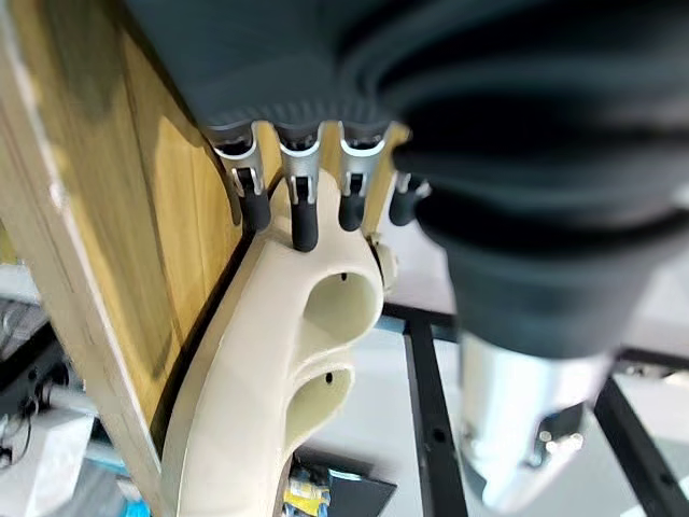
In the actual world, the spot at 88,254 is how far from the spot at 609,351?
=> 4.7 inches.
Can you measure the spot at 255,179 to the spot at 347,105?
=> 2.6 inches.
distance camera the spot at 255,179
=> 4.8 inches.
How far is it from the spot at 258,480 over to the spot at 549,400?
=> 3.9 inches.
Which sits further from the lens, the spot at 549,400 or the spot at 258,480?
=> The spot at 258,480.
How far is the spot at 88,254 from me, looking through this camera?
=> 2.7 inches.
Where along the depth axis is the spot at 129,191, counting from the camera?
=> 3.0 inches.
